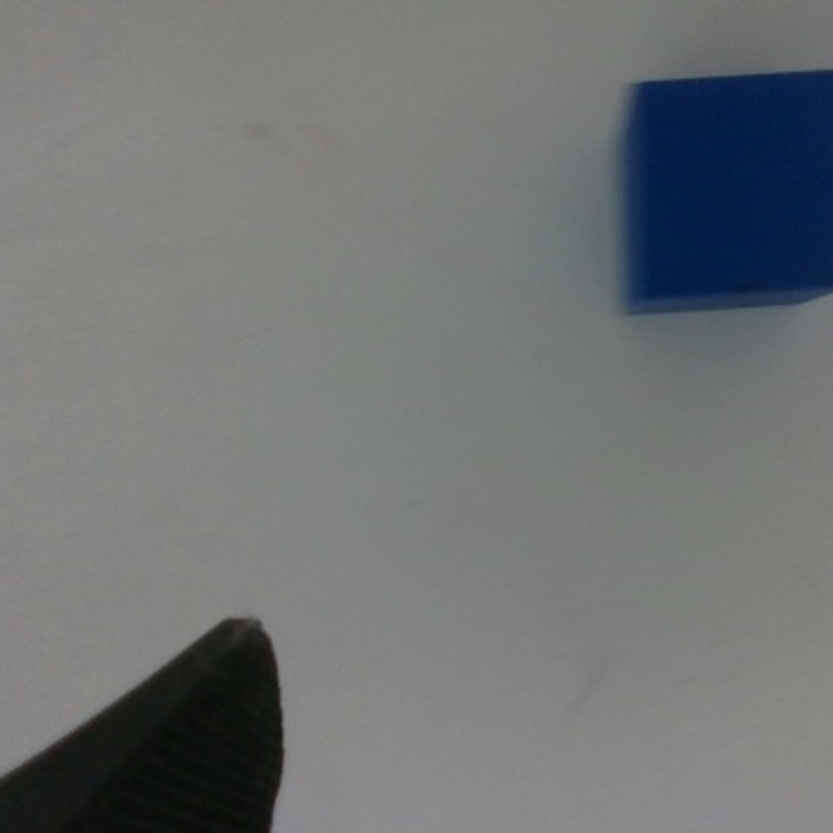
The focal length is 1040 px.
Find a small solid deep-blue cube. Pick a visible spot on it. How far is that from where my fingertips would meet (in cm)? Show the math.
Where the fingertips would meet: pixel (590, 704), depth: about 11.9 cm
Small solid deep-blue cube: pixel (734, 139), depth: about 24.2 cm
Forward = object depth - fingertip depth = 24.2 - 11.9 = 12.3 cm
Right of the fingertips: about 4.1 cm
Down from the fingertips: about -9.7 cm
Distance = sqrt(forward^2 + right^2 + down^2) = sqrt(12.3^2 + 4.1^2 + (-9.7)^2) = 16.2 cm
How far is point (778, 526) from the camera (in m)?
0.292
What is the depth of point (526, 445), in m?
0.293
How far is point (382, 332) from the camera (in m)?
0.294
